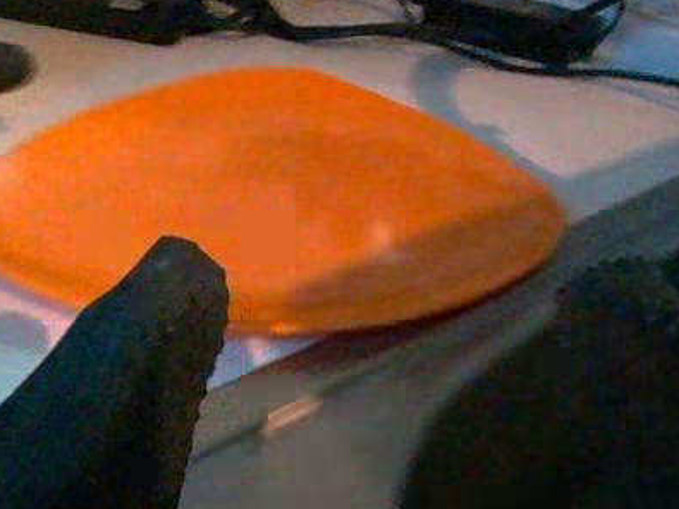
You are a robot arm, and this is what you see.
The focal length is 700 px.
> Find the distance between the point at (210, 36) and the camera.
19 inches
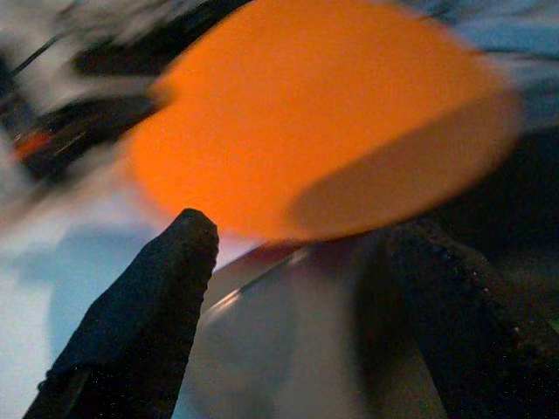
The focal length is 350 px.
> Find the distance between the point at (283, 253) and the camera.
7 inches
